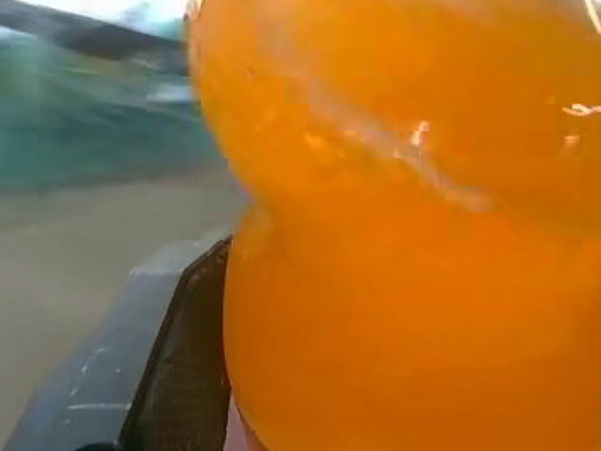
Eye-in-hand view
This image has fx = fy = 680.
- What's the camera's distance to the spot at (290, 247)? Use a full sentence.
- Along the camera's viewing axis, the spot at (290, 247) is 0.069 m out.
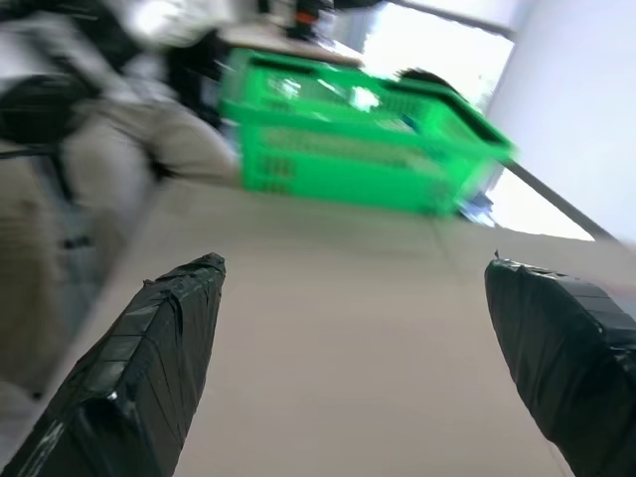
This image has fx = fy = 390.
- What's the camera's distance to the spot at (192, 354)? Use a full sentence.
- Along the camera's viewing axis, the spot at (192, 354) is 0.078 m out.
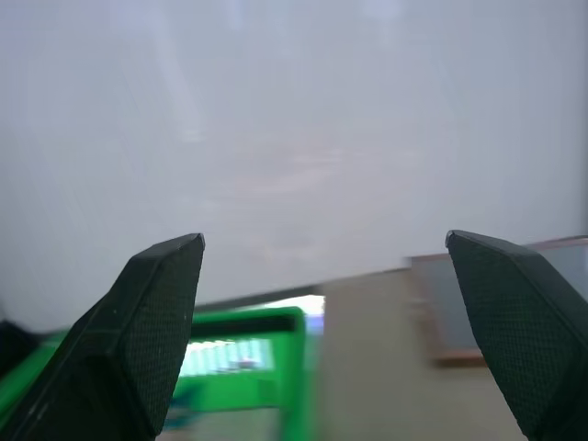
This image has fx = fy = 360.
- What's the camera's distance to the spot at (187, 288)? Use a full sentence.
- Along the camera's viewing axis, the spot at (187, 288) is 0.088 m out.
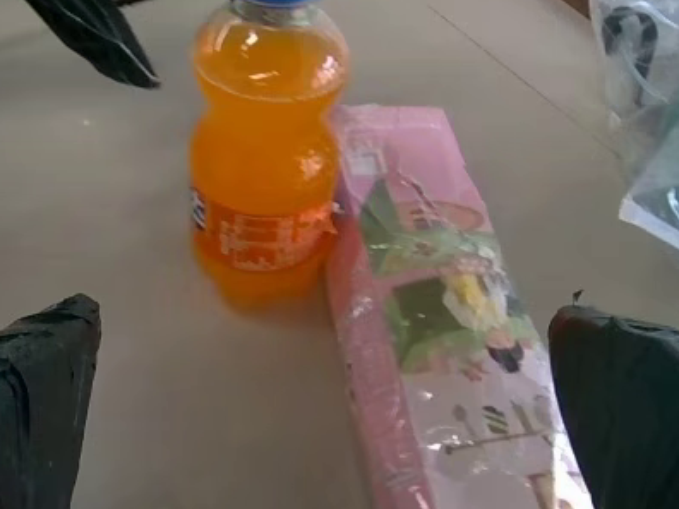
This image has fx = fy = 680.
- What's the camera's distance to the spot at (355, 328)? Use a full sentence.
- Along the camera's viewing axis, the spot at (355, 328) is 0.251 m out.
